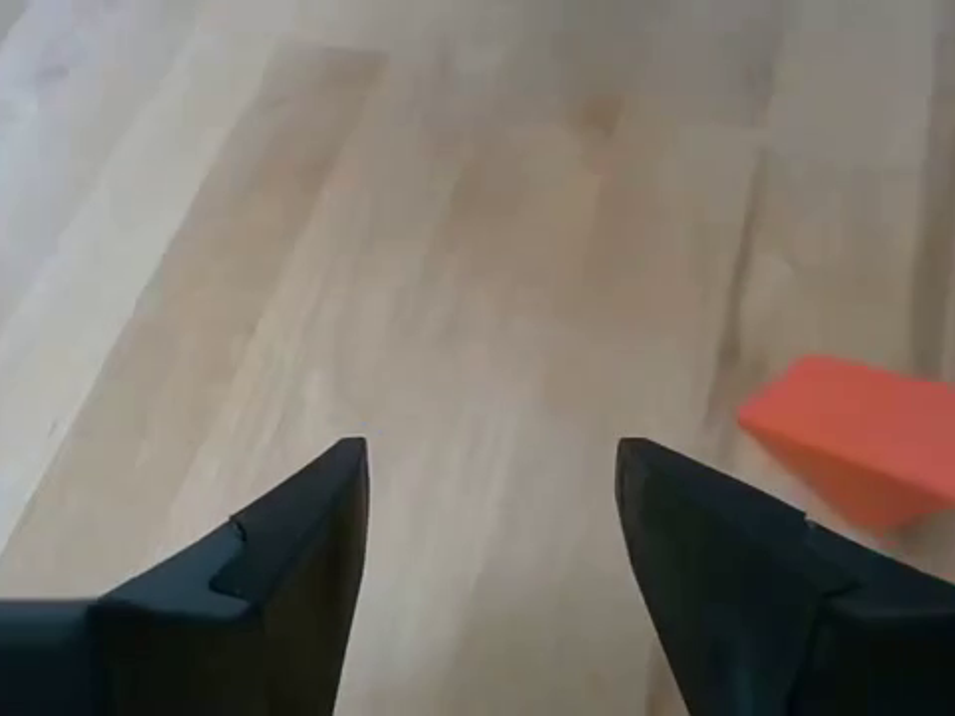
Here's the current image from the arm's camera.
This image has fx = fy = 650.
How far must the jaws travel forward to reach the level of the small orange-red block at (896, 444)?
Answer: 1.1 inches
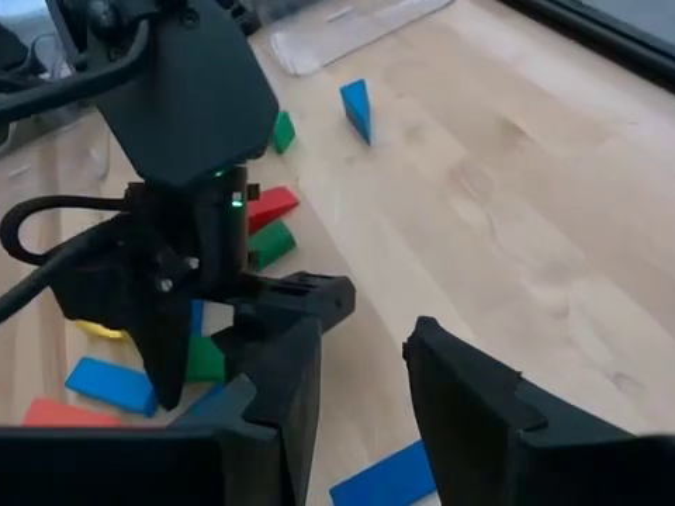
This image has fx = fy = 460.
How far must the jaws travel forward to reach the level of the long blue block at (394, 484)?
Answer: 3.4 inches
